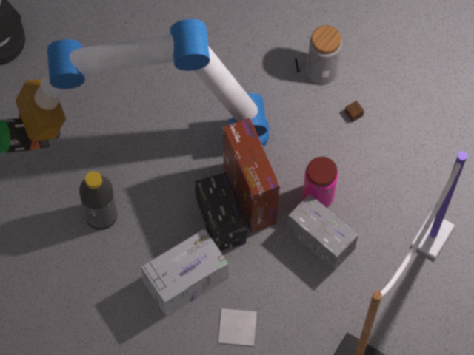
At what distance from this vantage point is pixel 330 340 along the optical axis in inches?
109.74

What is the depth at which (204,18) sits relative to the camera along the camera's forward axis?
3055mm

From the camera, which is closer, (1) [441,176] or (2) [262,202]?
(2) [262,202]

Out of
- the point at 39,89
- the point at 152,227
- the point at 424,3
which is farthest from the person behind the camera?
the point at 424,3

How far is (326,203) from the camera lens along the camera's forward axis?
286.3cm

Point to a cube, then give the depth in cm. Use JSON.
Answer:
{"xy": [354, 111], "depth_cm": 294.4}

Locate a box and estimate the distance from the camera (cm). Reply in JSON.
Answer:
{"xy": [221, 211], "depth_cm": 280.5}

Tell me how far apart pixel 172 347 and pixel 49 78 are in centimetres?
56.3

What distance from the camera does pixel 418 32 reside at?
304.6cm

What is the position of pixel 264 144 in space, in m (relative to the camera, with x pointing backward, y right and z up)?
(-2.930, 0.056, 0.066)

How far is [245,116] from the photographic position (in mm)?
2811

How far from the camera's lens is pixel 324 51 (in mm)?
2864

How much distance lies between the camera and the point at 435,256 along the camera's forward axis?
2.840 metres

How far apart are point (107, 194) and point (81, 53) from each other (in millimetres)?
287

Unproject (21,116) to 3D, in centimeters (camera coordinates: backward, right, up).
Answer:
(-275.8, -40.5, 11.5)

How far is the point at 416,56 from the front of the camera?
3024 mm

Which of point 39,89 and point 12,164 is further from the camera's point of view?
point 12,164

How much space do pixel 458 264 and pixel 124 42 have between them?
792 mm

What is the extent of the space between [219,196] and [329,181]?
21.6 centimetres
